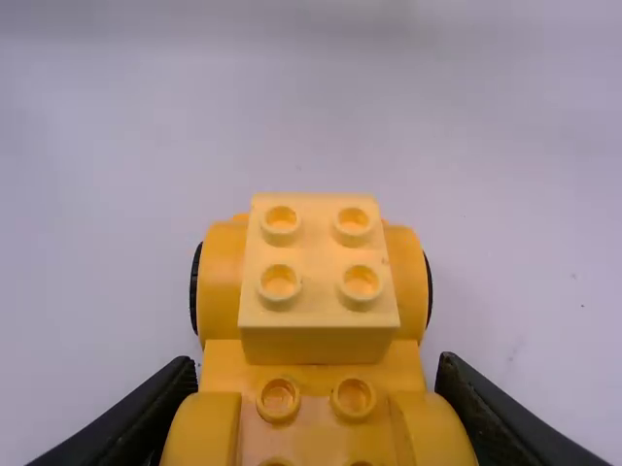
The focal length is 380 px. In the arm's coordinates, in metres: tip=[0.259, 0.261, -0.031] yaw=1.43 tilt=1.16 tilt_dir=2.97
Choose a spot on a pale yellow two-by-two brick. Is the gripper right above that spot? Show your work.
Pale yellow two-by-two brick: at (316, 316)
Spot straight below the gripper: (314, 377)
Error right in the image ≈ -0.002 m
Error up in the image ≈ 0.001 m
Image right, in the arm's axes = (cos(yaw), sin(yaw)) = (cos(1.43), sin(1.43)) = (0.140, 0.990)
Image up, in the arm's axes = (-sin(yaw), cos(yaw)) = (-0.990, 0.140)
Move = error right * image right + error up * image up = -0.002 * (0.140, 0.990) + 0.001 * (-0.990, 0.140) = (-0.001, -0.002) m
Target = tip + move = (0.259, 0.261) + (-0.001, -0.002) = (0.258, 0.259) m
Distance to move = sqrt((-0.001)^2 + (-0.002)^2) = 0.002 m
Lined up (within 0.02 m)? 0.002 < 0.02, so yes
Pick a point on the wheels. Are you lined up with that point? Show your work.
Wheels: at (193, 293)
Spot straight below the gripper: (314, 377)
Error right in the image ≈ -0.030 m
Error up in the image ≈ 0.015 m
Image right, in the arm's axes = (cos(yaw), sin(yaw)) = (cos(1.43), sin(1.43)) = (0.140, 0.990)
Image up, in the arm's axes = (-sin(yaw), cos(yaw)) = (-0.990, 0.140)
Move = error right * image right + error up * image up = -0.030 * (0.140, 0.990) + 0.015 * (-0.990, 0.140) = (-0.019, -0.028) m
Target = tip + move = (0.259, 0.261) + (-0.019, -0.028) = (0.240, 0.233) m
Distance to move = sqrt((-0.019)^2 + (-0.028)^2) = 0.034 m
Lined up (within 0.02 m)? 0.034 >= 0.02, so no
